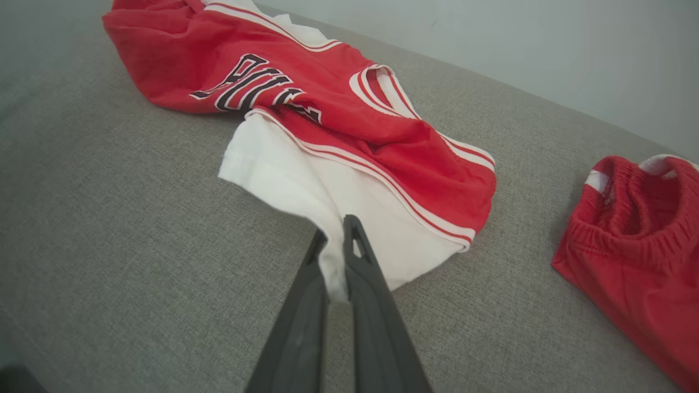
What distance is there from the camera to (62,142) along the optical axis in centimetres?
18.1

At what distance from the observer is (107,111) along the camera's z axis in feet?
0.65

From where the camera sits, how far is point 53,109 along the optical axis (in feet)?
0.62

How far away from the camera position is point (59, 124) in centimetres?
18.5

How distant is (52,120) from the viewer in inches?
7.31

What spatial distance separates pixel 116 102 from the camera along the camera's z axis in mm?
204

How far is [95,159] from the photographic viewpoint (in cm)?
18.0
